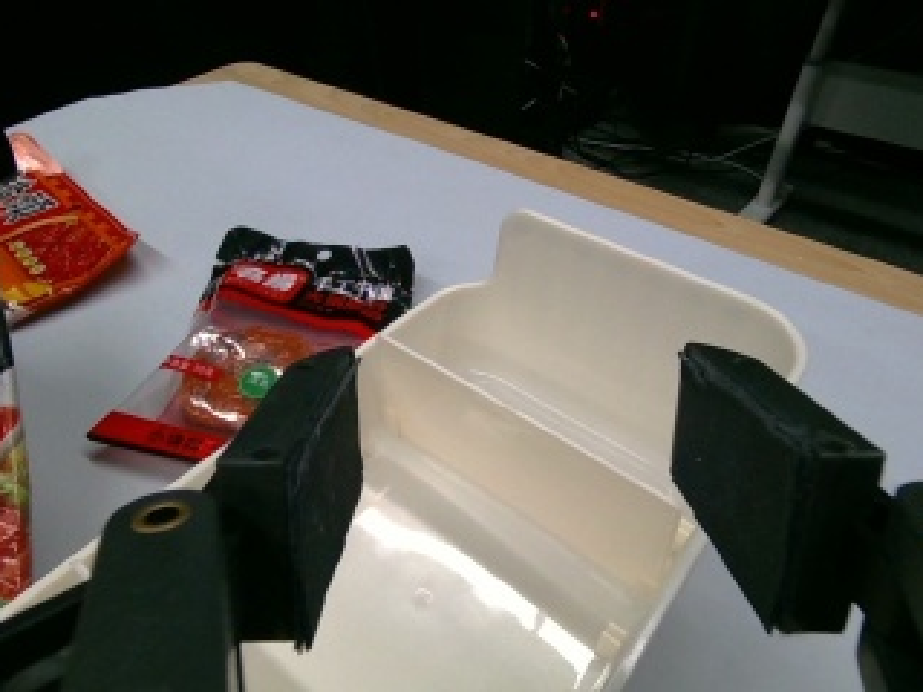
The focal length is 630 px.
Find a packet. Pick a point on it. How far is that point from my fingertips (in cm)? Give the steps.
Where the fingertips would meet: at (515, 382), depth ≈ 11.2 cm
Packet: at (298, 298), depth ≈ 33.3 cm
Ahead = object depth - fingertip depth = 33.3 - 11.2 = 22.1 cm
Right of the fingertips ≈ -9.8 cm
Down from the fingertips ≈ -3.2 cm
Distance = √(ahead² + right² + down²) = √(22.1² + (-9.8)² + (-3.2)²) = 24.4 cm
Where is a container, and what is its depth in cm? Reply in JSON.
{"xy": [529, 540], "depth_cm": 23.8}
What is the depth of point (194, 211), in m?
0.422
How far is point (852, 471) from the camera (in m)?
0.066
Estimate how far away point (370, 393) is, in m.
0.256
